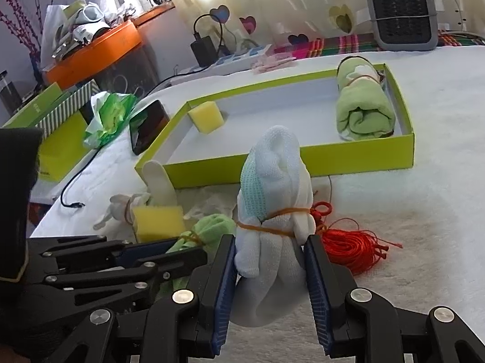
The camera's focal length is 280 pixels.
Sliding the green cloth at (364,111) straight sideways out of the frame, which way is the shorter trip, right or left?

right

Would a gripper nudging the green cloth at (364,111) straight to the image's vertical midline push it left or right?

left

